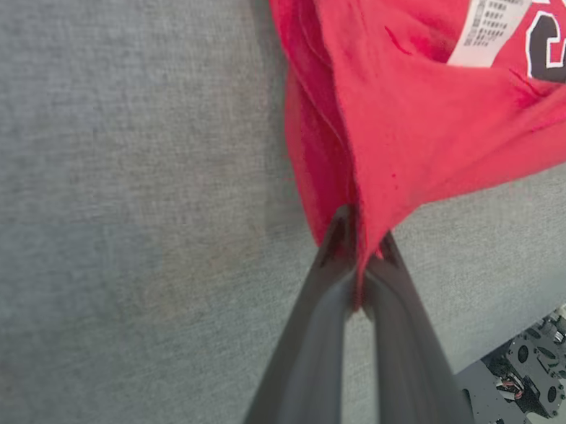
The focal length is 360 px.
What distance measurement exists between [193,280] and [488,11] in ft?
0.56

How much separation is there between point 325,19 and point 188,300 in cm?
10.4

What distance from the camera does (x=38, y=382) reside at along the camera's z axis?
10.9 centimetres

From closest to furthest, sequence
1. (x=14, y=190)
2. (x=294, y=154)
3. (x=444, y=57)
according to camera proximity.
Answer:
(x=14, y=190) → (x=294, y=154) → (x=444, y=57)

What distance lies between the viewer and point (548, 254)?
19.1 cm

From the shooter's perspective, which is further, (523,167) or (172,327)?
(523,167)

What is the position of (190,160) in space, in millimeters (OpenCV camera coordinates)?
(-28, -16, 117)

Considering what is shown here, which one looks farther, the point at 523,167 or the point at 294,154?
the point at 523,167

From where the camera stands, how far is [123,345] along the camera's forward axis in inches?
4.56

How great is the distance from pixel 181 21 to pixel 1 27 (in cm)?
4.5

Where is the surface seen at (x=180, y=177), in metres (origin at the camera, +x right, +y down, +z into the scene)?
(-0.031, -0.011, 0.116)

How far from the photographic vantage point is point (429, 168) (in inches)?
5.49

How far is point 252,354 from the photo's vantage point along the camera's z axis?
0.13m

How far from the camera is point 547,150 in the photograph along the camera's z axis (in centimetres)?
16.5

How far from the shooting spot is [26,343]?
10.7 cm

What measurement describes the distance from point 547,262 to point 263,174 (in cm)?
18.5

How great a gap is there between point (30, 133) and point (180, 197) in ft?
0.13

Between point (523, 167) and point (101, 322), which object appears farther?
point (523, 167)

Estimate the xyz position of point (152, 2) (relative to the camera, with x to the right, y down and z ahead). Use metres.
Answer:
(-0.039, -0.063, 0.110)

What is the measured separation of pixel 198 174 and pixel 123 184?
21 mm

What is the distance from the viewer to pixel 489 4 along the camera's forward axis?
14.6 centimetres

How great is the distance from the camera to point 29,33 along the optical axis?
3.97 inches

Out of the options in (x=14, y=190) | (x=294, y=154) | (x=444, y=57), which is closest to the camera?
(x=14, y=190)
